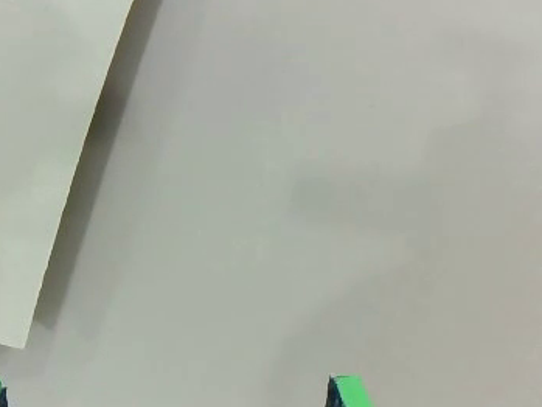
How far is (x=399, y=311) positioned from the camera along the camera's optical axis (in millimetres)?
374

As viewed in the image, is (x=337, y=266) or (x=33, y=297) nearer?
(x=33, y=297)

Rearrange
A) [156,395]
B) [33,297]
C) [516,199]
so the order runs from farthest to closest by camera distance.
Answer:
[516,199] > [156,395] > [33,297]

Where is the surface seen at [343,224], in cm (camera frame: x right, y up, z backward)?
(5.0, -1.4, -37.9)

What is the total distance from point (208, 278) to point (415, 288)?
0.465ft

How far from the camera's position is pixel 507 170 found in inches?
15.31

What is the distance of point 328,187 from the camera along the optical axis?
0.381 metres

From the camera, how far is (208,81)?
15.22 inches

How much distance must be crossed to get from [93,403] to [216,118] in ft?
0.707

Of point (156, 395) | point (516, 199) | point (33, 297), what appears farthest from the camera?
point (516, 199)

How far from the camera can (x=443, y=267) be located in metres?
0.378

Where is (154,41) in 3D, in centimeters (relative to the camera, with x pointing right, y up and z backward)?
(-8.2, 11.8, -38.9)

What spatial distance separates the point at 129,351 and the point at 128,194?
108mm

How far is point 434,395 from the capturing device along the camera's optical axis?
368 mm

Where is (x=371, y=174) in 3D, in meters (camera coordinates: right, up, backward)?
(0.070, 0.020, -0.384)

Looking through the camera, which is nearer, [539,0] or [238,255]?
[238,255]

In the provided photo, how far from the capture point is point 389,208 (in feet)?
1.251

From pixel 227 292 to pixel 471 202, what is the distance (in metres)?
0.183

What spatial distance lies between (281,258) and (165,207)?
8.6 centimetres

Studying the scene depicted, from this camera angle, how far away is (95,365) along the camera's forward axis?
36.0cm

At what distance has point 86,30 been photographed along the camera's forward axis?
34.1cm

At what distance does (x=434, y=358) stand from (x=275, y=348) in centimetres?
11.2

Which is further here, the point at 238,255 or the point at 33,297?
the point at 238,255
